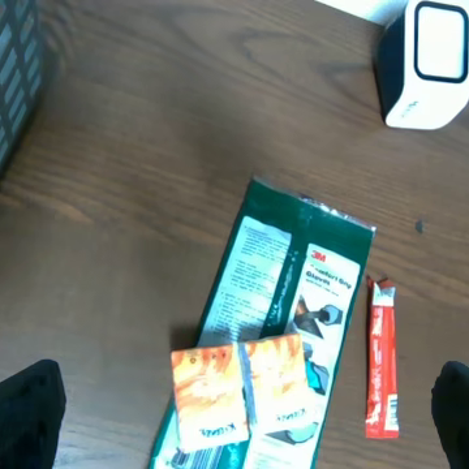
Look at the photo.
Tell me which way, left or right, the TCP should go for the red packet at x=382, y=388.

right

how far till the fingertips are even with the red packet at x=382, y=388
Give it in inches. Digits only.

8.8

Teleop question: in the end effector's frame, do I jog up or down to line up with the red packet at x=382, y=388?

down

